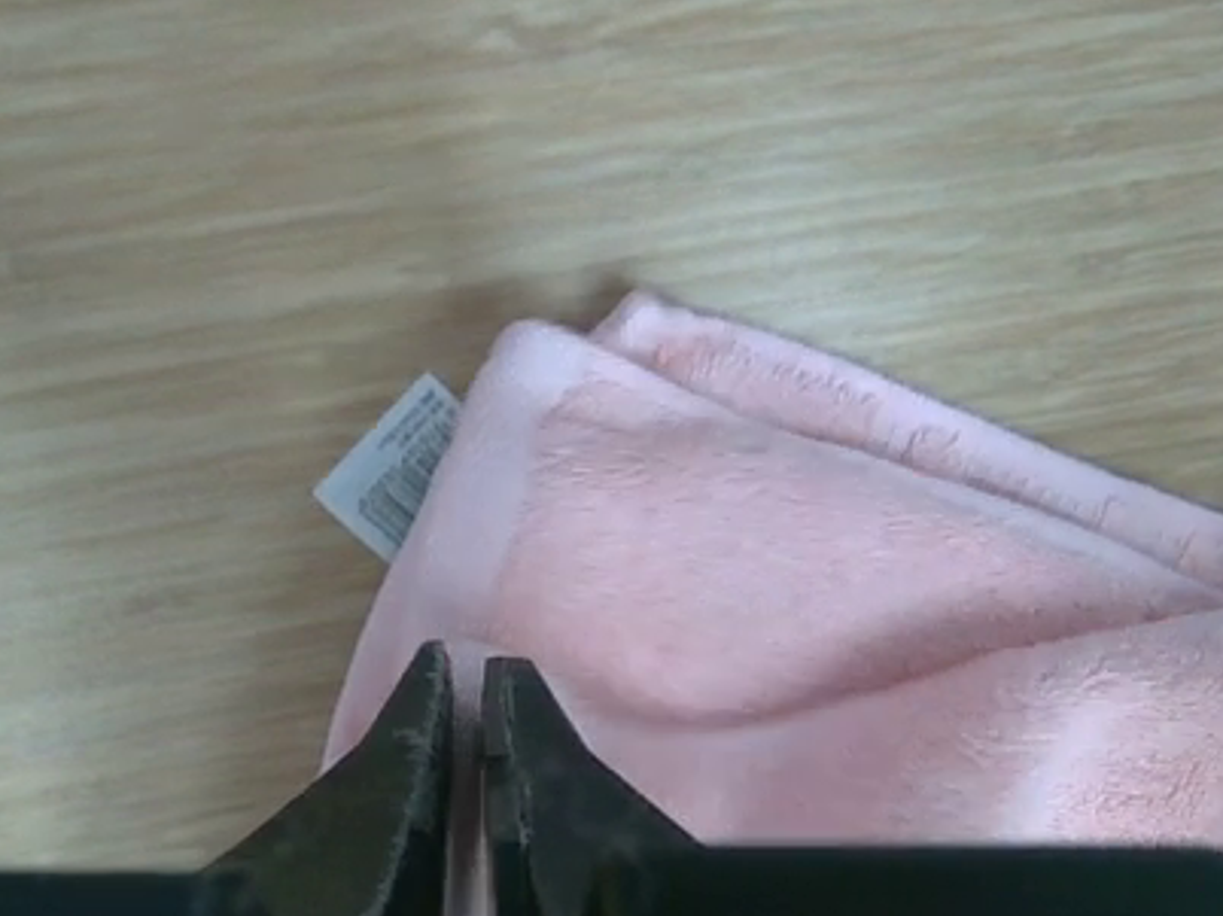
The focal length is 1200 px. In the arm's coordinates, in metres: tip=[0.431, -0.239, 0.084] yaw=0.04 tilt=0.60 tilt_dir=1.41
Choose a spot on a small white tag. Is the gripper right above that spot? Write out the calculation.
Small white tag: at (372, 494)
Going straight down, the gripper lands at: (438, 563)
Gap right in the picture ≈ -0.010 m
Gap up in the picture ≈ 0.006 m
Picture right, in the arm's axes = (cos(yaw), sin(yaw)) = (cos(0.04), sin(0.04)) = (0.999, 0.040)
Picture up, in the arm's axes = (-sin(yaw), cos(yaw)) = (-0.040, 0.999)
Move = gap right · picture right + gap up · picture up = -0.010 · (0.999, 0.040) + 0.006 · (-0.040, 0.999) = (-0.010, 0.006) m
Target = tip + move = (0.431, -0.239) + (-0.010, 0.006) = (0.421, -0.233) m
Distance to move = √((-0.010)² + 0.006²) = 0.012 m
Lined up (within 0.02 m)? 0.012 < 0.02, so yes
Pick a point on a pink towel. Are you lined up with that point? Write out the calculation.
Pink towel: at (835, 610)
Going straight down, the gripper lands at: (438, 563)
Gap right in the picture ≈ 0.070 m
Gap up in the picture ≈ -0.012 m
Picture right, in the arm's axes = (cos(yaw), sin(yaw)) = (cos(0.04), sin(0.04)) = (0.999, 0.040)
Picture up, in the arm's axes = (-sin(yaw), cos(yaw)) = (-0.040, 0.999)
Move = gap right · picture right + gap up · picture up = 0.070 · (0.999, 0.040) + (-0.012) · (-0.040, 0.999) = (0.070, -0.009) m
Target = tip + move = (0.431, -0.239) + (0.070, -0.009) = (0.501, -0.248) m
Distance to move = √(0.070² + (-0.009)²) = 0.071 m
Lined up (within 0.02 m)? 0.071 ≥ 0.02, so no
